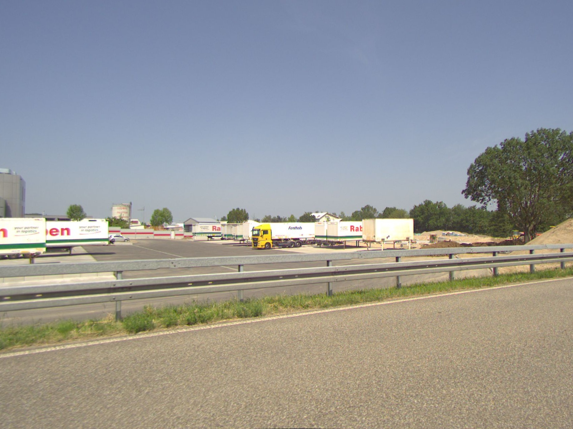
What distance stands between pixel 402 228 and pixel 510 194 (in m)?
14.6

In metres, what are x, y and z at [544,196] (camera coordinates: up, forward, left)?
(1.61, 32.62, -24.58)

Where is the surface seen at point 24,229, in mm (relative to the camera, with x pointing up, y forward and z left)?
(-1128, 28030, 20215)

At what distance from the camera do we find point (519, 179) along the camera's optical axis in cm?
3324

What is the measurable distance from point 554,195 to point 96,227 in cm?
5219

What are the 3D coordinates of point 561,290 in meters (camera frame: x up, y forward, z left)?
(-1.64, 7.69, -6.19)

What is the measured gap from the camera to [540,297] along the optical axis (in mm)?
6791

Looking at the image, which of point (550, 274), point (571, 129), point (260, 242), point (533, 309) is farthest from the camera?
point (260, 242)

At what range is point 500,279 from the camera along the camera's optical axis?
904 centimetres

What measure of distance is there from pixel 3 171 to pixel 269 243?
5678 cm

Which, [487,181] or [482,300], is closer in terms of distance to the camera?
[482,300]

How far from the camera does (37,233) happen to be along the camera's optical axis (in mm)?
28454

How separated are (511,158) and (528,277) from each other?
38.6 metres

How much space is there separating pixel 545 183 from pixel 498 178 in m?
6.11

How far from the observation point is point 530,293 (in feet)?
23.9

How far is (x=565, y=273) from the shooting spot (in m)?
10.2

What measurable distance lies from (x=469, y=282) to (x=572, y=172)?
3324 cm

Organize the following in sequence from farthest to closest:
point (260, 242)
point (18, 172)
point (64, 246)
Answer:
point (18, 172) > point (260, 242) > point (64, 246)

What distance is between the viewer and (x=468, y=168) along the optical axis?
38272 mm

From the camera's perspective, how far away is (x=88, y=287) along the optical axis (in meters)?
18.8

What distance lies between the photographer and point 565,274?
999 centimetres

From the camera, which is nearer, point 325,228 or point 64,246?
point 64,246
